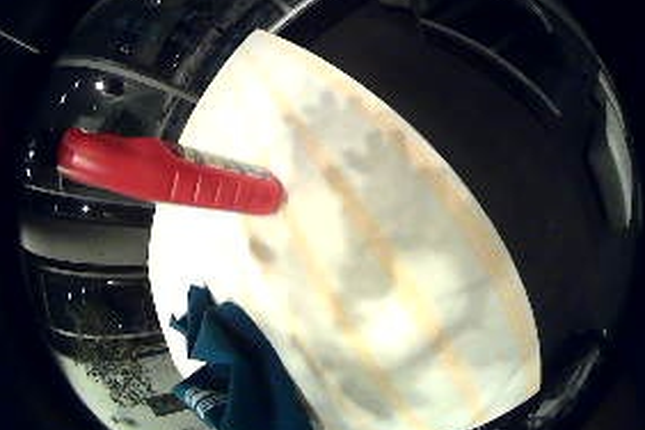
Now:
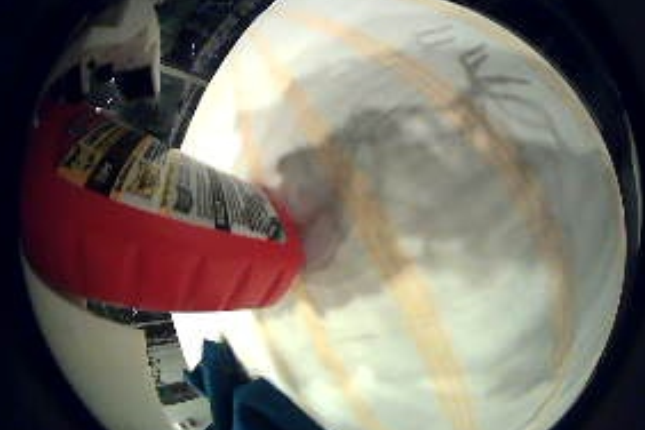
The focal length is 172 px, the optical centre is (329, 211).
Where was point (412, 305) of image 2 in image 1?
[280, 208]
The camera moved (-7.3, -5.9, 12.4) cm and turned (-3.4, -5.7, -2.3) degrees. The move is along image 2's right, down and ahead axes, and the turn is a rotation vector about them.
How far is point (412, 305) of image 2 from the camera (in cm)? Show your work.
Same point in image 1: (280, 208)
Lens distortion: too large to triangulate
Depth ~ 6.7 cm
